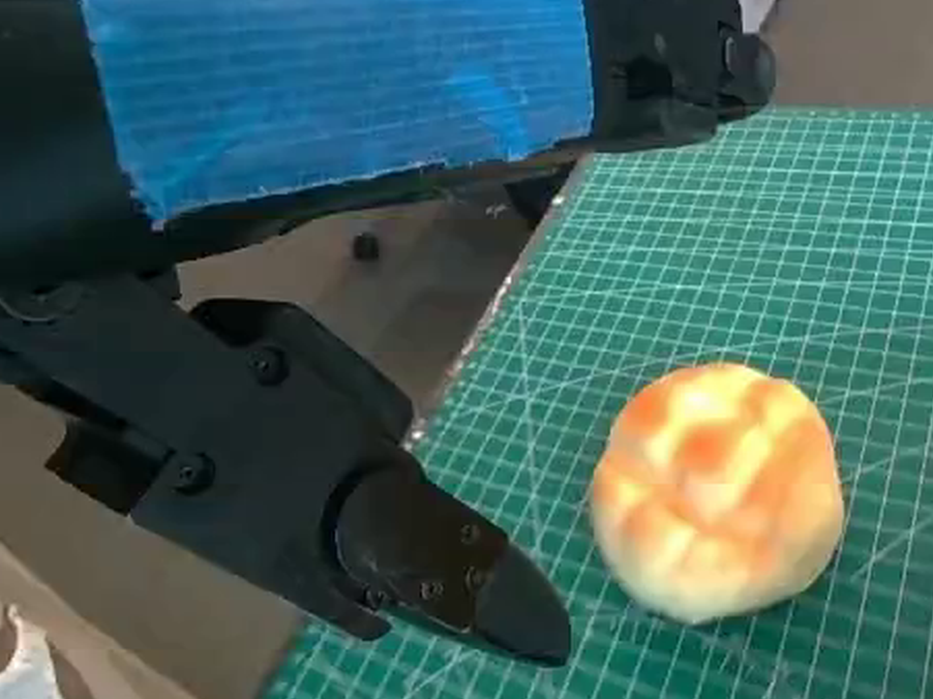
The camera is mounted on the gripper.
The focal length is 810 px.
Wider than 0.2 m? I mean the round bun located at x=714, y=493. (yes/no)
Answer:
No
